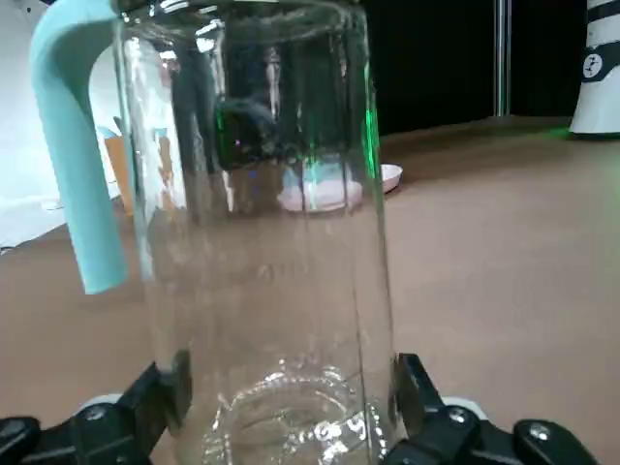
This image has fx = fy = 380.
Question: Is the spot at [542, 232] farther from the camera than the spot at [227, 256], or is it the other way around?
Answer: the spot at [542, 232]

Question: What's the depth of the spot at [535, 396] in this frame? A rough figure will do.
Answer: approximately 156 millimetres

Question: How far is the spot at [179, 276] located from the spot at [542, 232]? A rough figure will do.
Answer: approximately 305 millimetres

